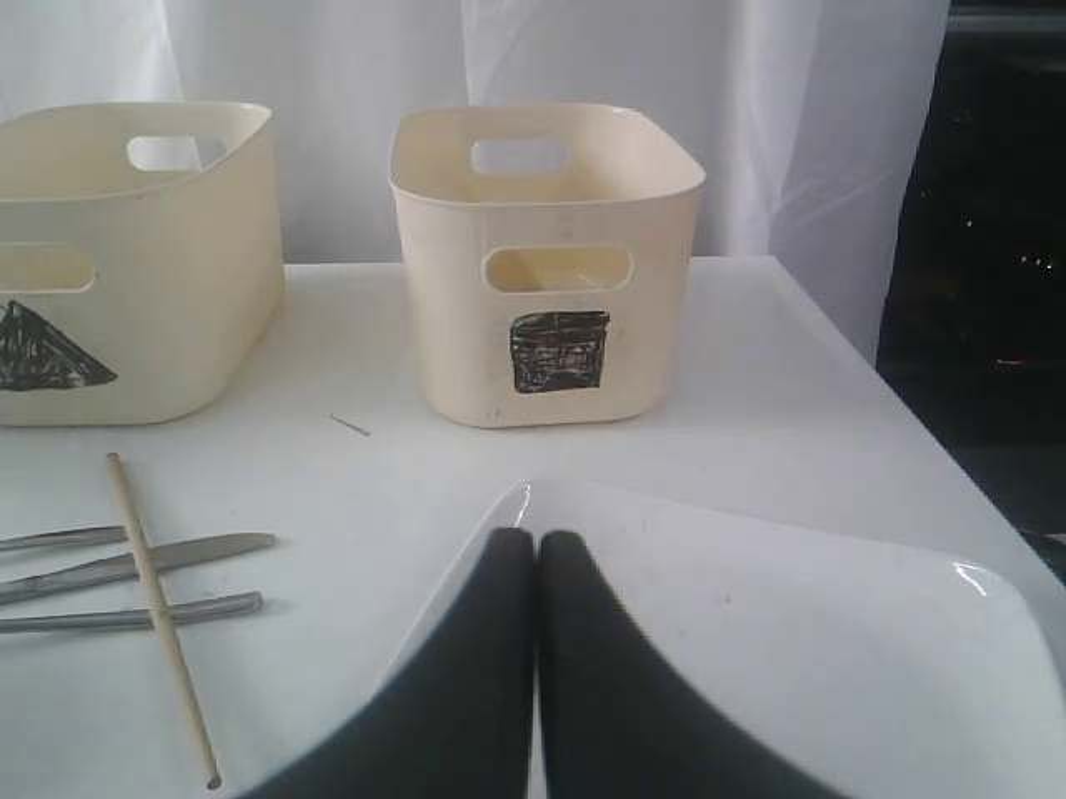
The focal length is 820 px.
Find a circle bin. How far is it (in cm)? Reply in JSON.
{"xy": [550, 273], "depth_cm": 62.9}
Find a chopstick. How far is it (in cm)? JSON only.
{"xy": [157, 603], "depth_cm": 34.6}
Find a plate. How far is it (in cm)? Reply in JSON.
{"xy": [890, 666], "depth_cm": 31.8}
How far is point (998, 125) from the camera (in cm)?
118.5
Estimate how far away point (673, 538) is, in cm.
37.7
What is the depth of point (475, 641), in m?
0.085
